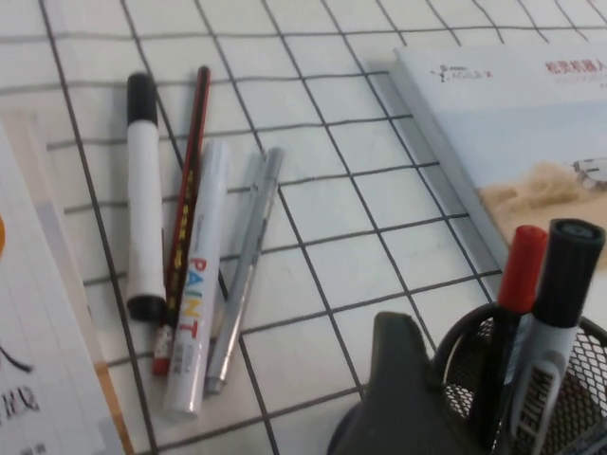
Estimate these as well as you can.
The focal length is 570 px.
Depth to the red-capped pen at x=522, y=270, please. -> 6.4 inches
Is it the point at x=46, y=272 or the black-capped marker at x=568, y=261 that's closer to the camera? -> the black-capped marker at x=568, y=261
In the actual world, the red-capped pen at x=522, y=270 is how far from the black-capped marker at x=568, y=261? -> 0.5 inches
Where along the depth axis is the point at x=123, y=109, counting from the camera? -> 12.2 inches
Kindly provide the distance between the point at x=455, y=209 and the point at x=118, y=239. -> 7.7 inches
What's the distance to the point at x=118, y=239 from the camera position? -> 10.5 inches
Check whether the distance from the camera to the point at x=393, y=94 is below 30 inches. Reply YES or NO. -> YES
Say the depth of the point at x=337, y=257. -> 11.8 inches
